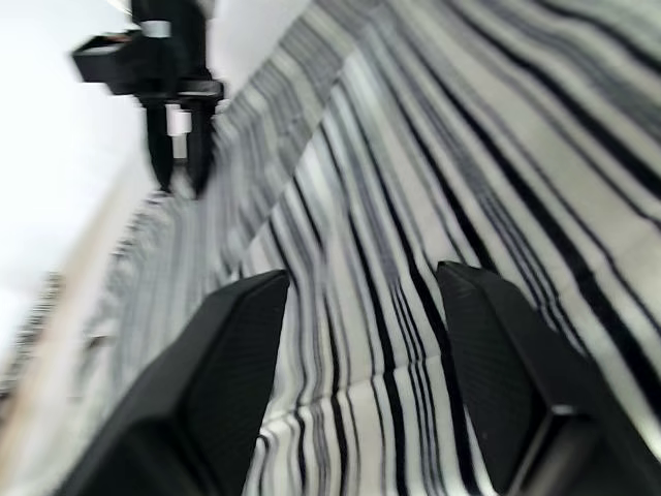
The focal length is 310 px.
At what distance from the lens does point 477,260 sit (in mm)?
102

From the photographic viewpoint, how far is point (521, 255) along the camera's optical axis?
9.3cm

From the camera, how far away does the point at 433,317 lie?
0.355ft

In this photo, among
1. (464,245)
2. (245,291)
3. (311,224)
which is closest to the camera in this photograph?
(245,291)

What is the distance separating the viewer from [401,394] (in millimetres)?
109

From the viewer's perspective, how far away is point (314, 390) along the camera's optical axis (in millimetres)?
135

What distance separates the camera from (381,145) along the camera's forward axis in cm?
14.9

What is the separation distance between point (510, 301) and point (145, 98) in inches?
11.75

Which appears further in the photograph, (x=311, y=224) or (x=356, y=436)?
(x=311, y=224)

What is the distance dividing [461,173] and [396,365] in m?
0.074

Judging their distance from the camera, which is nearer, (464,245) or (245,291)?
(245,291)

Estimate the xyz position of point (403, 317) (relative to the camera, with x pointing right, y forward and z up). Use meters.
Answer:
(0.023, 0.118, -0.020)

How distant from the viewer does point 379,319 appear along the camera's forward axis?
12.5 cm

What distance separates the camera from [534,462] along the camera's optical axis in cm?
5.5

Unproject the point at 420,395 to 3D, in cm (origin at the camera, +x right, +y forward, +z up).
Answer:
(2.6, 10.4, -4.4)

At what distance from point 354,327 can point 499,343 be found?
0.075 metres

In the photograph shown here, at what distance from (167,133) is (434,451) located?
300 mm

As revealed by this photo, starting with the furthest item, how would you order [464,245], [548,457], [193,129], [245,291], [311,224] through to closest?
[193,129]
[311,224]
[464,245]
[245,291]
[548,457]

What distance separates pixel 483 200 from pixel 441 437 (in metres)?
0.076

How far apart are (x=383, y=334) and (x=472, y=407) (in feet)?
0.160

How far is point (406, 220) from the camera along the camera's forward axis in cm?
12.7

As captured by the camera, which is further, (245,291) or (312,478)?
(312,478)

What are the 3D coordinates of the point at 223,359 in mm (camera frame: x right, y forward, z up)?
(-23, 61, -19)
